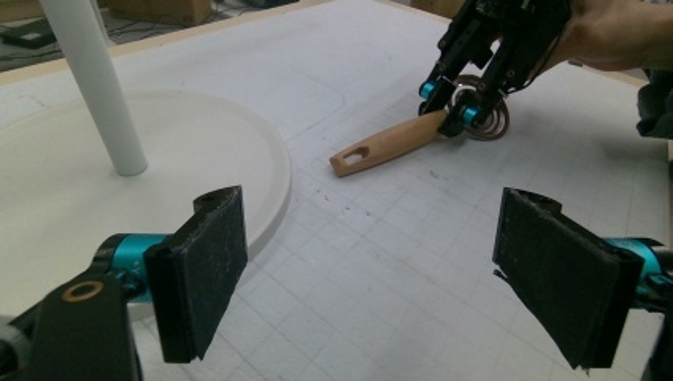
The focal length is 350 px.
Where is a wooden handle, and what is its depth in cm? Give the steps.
Position in the image: (400, 138)
Edges: (385, 131), (396, 156)
Size in the image = √((396 - 385)² + (156 - 131)²) = 27 px
Real size ≈ 2.1 cm
Distance from the camera = focal length × real size / size in the image = 350 × 2.1 / 27 = 27.2 cm
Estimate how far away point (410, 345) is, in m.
0.170
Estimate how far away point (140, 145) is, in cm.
21.8
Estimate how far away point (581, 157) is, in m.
0.316
